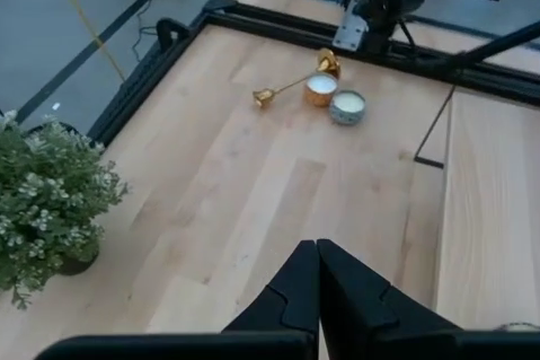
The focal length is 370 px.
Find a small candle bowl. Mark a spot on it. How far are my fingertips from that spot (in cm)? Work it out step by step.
Where the fingertips would meet: pixel (311, 252), depth ≈ 11.0 cm
Small candle bowl: pixel (348, 101), depth ≈ 64.4 cm
Ahead = object depth - fingertip depth = 64.4 - 11.0 = 53.4 cm
Right of the fingertips ≈ 11.6 cm
Down from the fingertips ≈ -17.4 cm
Total distance = √(ahead² + right² + down²) = √(53.4² + 11.6² + (-17.4)²) = 57.3 cm
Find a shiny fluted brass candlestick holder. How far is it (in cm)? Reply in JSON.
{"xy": [328, 64], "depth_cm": 67.3}
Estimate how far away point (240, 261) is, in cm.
49.9
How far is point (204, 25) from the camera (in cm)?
78.9
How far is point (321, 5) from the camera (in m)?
0.854
